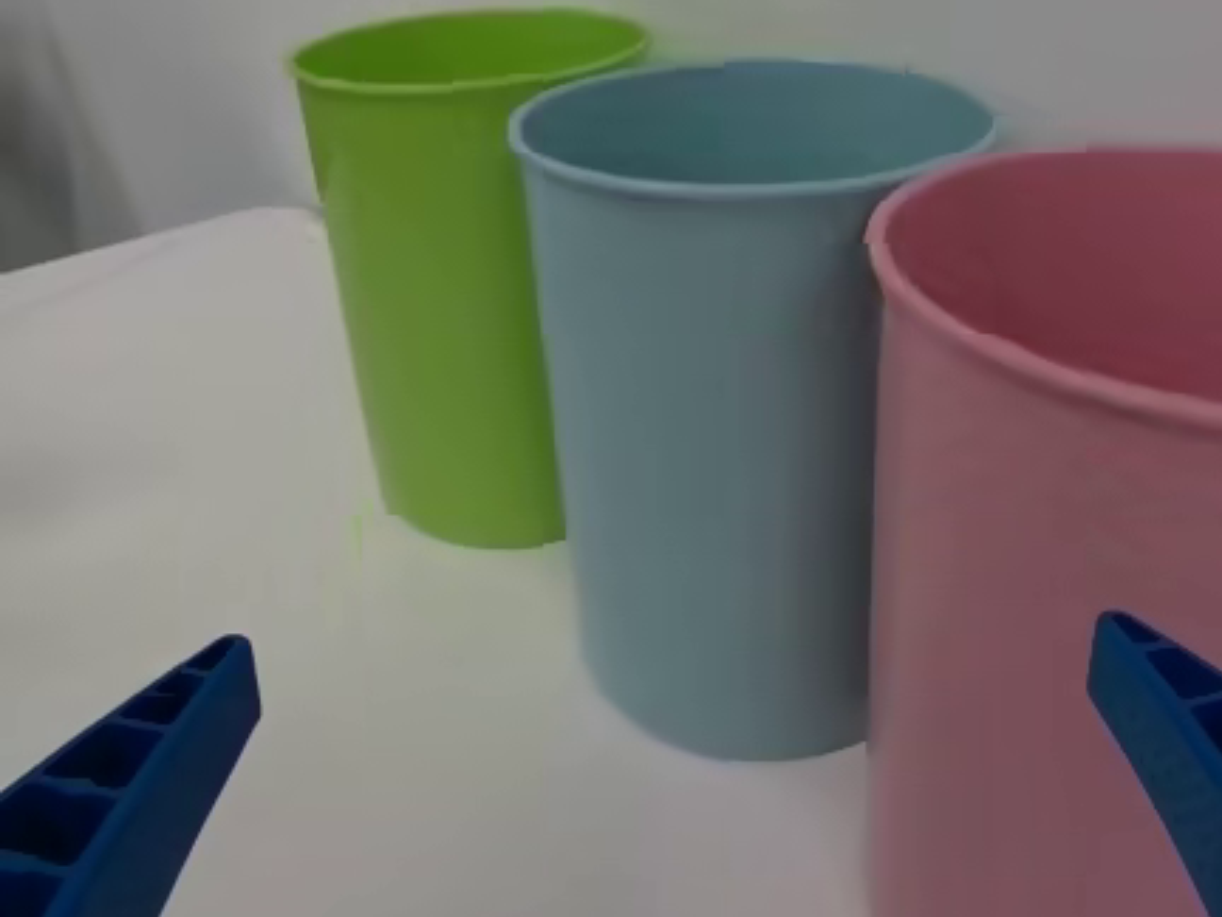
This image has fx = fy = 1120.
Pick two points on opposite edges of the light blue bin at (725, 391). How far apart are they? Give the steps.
Actual size ≈ 26.7 cm
Edge pixels: (752, 60), (752, 759)
Size in the image = 759 − 60 = 699 px
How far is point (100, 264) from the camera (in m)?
0.878
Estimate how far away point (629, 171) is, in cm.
43.8
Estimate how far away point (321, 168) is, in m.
0.473
